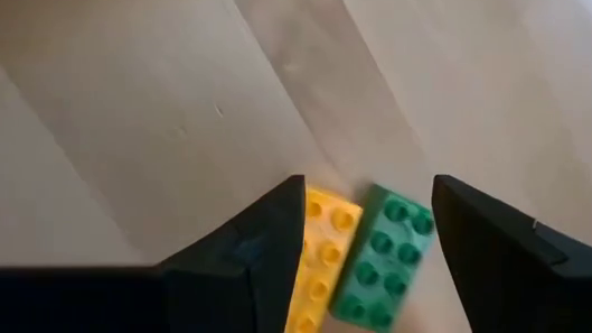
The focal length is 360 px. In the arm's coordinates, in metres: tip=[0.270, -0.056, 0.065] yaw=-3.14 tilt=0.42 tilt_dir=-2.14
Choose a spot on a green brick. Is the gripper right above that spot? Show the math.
Green brick: at (386, 255)
Going straight down, the gripper lands at: (325, 168)
Offset right in the image ≈ 0.026 m
Offset up in the image ≈ -0.039 m
Image right, in the arm's axes = (cos(yaw), sin(yaw)) = (cos(-3.14), sin(-3.14)) = (-1.000, -0.002)
Image up, in the arm's axes = (-sin(yaw), cos(yaw)) = (0.002, -1.000)
Move = offset right * image right + offset up * image up = 0.026 * (-1.000, -0.002) + (-0.039) * (0.002, -1.000) = (-0.026, 0.039) m
Goal = tip + move = (0.270, -0.056) + (-0.026, 0.039) = (0.244, -0.017) m
Length of the move = sqrt((-0.026)^2 + 0.039^2) = 0.047 m
Lined up (within 0.02 m)? 0.047 >= 0.02, so no
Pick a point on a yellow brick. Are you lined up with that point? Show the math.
Yellow brick: at (317, 255)
Going straight down, the gripper lands at: (325, 168)
Offset right in the image ≈ -0.007 m
Offset up in the image ≈ -0.036 m
Image right, in the arm's axes = (cos(yaw), sin(yaw)) = (cos(-3.14), sin(-3.14)) = (-1.000, -0.002)
Image up, in the arm's axes = (-sin(yaw), cos(yaw)) = (0.002, -1.000)
Move = offset right * image right + offset up * image up = -0.007 * (-1.000, -0.002) + (-0.036) * (0.002, -1.000) = (0.007, 0.036) m
Goal = tip + move = (0.270, -0.056) + (0.007, 0.036) = (0.277, -0.020) m
Length of the move = sqrt(0.007^2 + 0.036^2) = 0.037 m
Lined up (within 0.02 m)? 0.037 >= 0.02, so no
